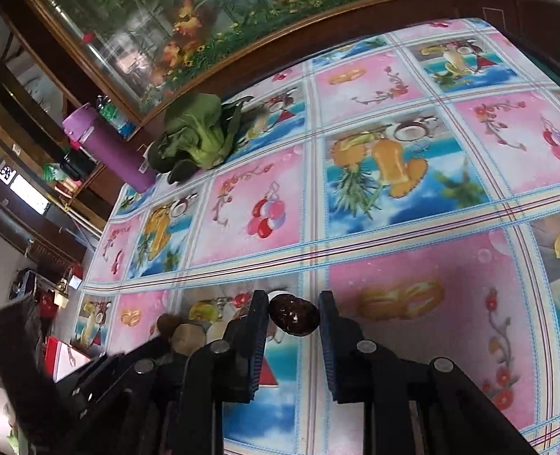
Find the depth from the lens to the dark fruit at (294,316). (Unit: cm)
approximately 11.2 centimetres
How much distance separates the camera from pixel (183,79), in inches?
approximately 41.4 inches
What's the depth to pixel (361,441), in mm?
approximately 99 millimetres
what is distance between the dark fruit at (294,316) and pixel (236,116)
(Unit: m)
approximately 0.293 metres
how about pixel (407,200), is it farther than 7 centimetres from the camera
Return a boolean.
true
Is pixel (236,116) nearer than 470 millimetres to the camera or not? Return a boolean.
true
